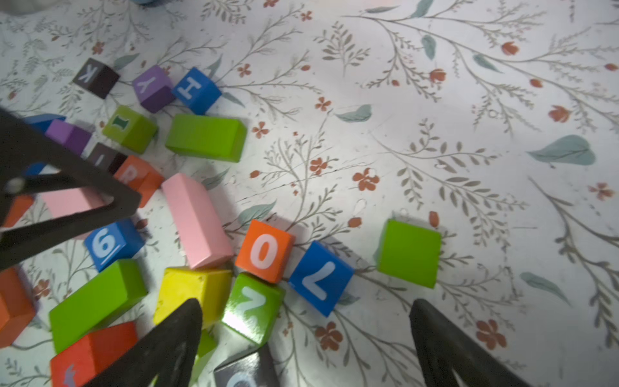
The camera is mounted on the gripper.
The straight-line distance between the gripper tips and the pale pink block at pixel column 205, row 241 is 7.5 cm.
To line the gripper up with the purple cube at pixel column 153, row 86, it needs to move 14.0 cm left.
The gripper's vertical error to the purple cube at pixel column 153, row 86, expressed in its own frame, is 7.9 cm up.
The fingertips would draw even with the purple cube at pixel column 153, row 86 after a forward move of 15.0 cm.
